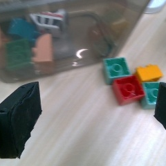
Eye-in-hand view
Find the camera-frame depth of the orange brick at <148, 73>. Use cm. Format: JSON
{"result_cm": 20.1}
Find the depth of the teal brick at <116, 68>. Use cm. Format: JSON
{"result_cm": 21.9}
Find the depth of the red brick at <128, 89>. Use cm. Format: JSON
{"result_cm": 20.7}
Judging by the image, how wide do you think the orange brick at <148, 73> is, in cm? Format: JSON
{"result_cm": 3.5}
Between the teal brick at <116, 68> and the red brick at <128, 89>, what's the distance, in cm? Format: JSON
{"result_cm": 3.6}
